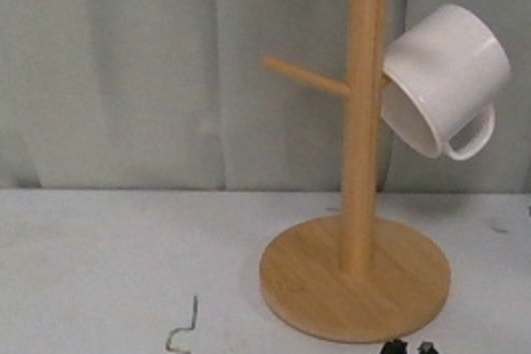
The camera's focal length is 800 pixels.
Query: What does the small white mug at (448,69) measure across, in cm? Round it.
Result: 8 cm
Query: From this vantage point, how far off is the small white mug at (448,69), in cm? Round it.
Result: 46 cm
